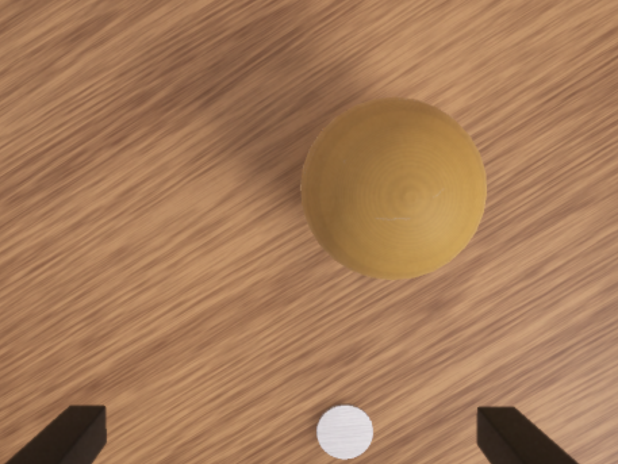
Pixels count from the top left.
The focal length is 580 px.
**Is the surface at column 563, row 89 positioned to the left or right of the gripper in this frame?**
right

**To center the gripper on the coin @ column 344, row 430, go left or right?**
right

**Along the gripper's forward direction, how far do the fingertips have left to the ball @ column 394, row 188?**
approx. 0.035 m

**how far should the hand go to the side and up or down to be in front of the ball @ column 394, row 188**
right 0.032 m, up 0.059 m

